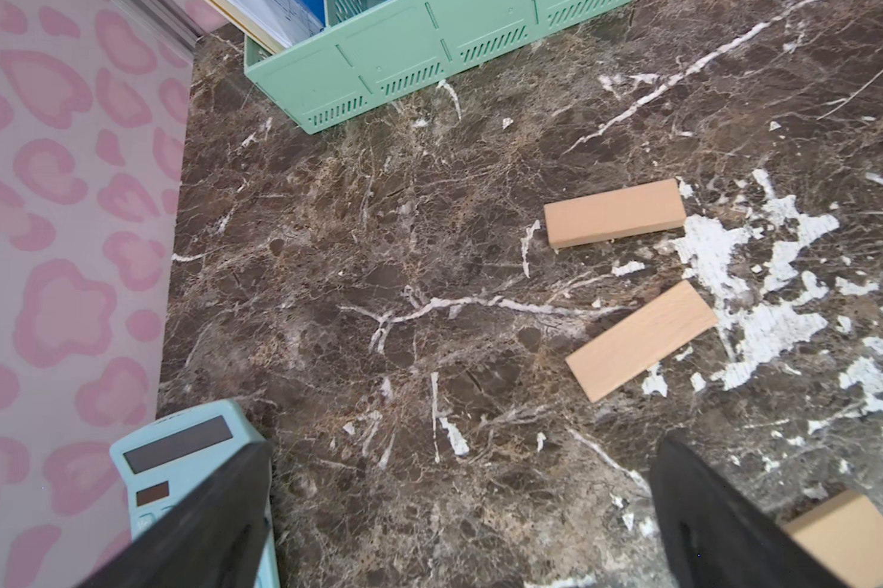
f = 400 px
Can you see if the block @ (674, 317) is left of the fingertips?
no
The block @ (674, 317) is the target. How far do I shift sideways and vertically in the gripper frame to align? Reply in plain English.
The alignment correction needed for the block @ (674, 317) in the gripper's own frame is 13.1 centimeters to the right and 6.5 centimeters down.
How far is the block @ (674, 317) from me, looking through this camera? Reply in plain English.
Seen from the camera, the block @ (674, 317) lies at a depth of 24.6 centimeters.
